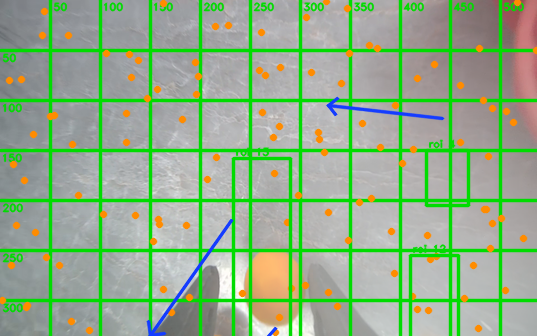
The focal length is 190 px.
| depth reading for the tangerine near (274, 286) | 0.09 meters. |
